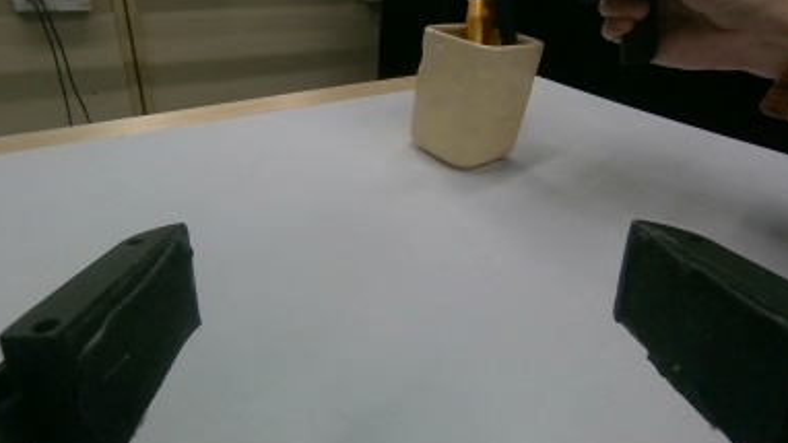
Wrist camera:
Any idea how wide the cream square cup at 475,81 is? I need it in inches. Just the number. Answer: 3.8
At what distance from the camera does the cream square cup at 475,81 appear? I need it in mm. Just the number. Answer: 355
